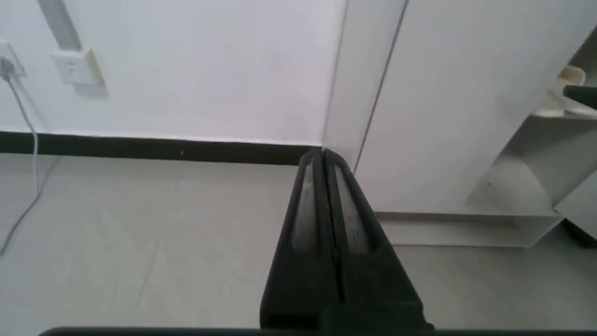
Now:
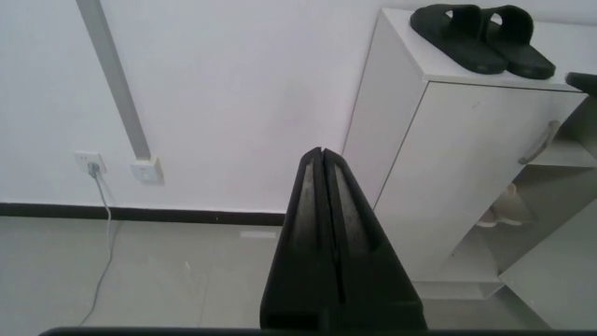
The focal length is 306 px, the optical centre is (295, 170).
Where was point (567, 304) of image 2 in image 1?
out of view
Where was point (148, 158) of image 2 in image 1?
[78, 48]
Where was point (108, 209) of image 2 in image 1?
[37, 137]
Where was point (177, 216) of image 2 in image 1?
[129, 147]
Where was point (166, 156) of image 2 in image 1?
[103, 47]
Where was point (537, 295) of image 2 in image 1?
out of view
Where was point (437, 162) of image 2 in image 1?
out of view
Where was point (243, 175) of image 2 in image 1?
[210, 81]
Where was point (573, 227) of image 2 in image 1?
out of view
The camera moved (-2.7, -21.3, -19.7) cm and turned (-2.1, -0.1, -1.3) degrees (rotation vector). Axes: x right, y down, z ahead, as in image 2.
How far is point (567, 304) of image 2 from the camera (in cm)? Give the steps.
In image 1: out of view, so can't triangulate
Depth by eye ≈ 59.7 cm
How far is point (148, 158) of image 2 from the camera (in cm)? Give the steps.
In image 1: (78, 48)
Lens distortion: small
Corrected for the turn = (78, 48) rotated by (2.1, 0.1, 1.3) degrees = (78, 30)
Parallax in y = 30 − 158 = -128 px
Pixels from centre = 30 − 170 = -140 px
Depth = (focal length × move down − pixels from centre × move ahead) / parallax = (306 × (-21.3) − (-140) × (-19.7)) / (-128) = (-6517.8 − 2758) / (-128) = -9275.8 / (-128) = 72.5 cm
